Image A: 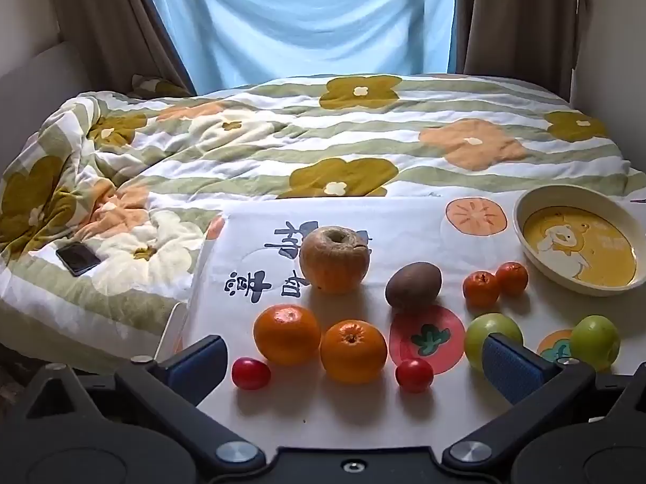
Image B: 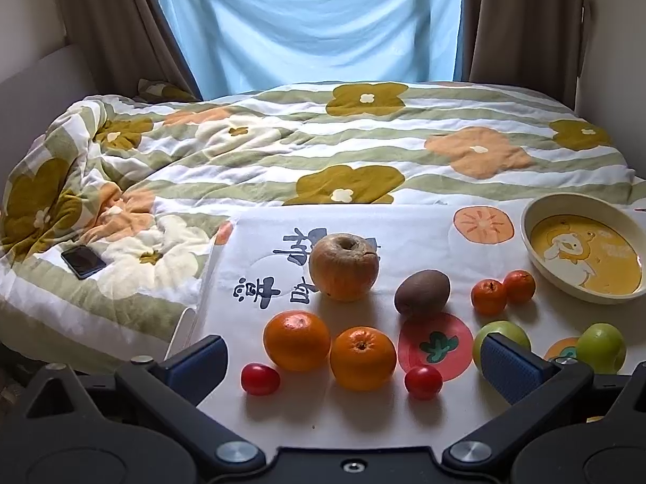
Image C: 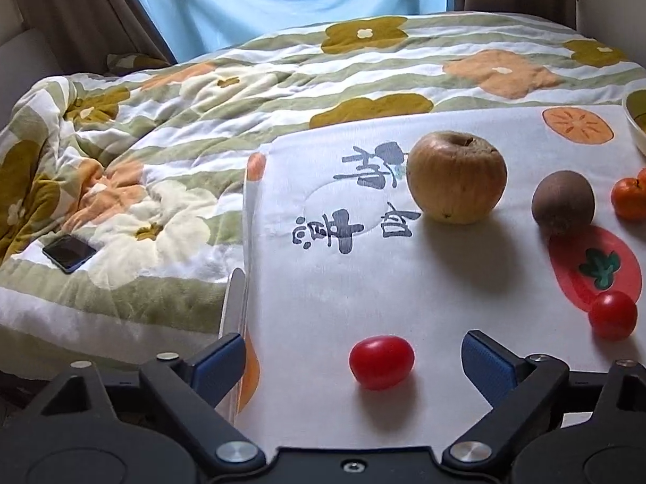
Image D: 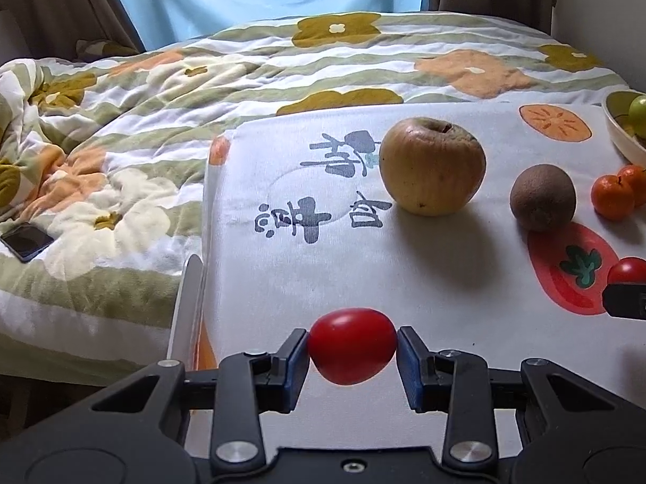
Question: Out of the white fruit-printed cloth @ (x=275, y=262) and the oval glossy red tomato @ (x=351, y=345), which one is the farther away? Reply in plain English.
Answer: The white fruit-printed cloth is the more distant one.

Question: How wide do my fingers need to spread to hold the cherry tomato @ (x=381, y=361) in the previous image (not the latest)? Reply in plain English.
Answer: It's about 1.4 in across.

